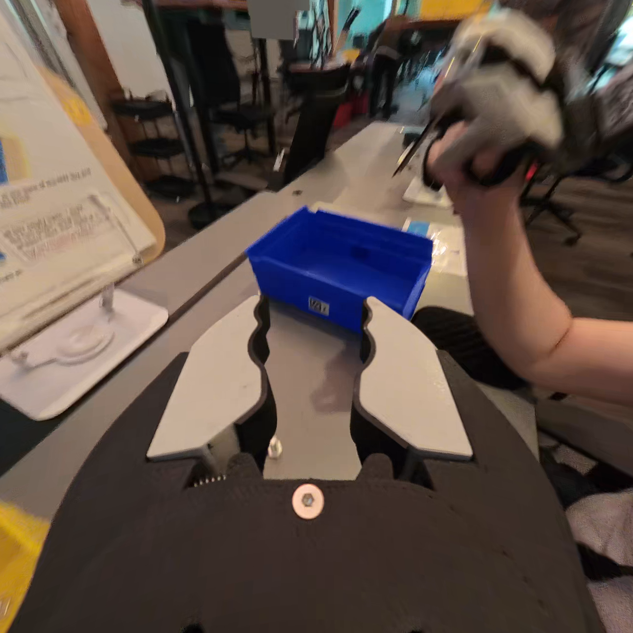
* **the spot at 223,68 camera depth:** 2361 mm
* **range delta the spot at 93,266 minus the spot at 464,69:** 198 mm
* **deeper of the spot at 83,425 and the spot at 192,152:** the spot at 192,152
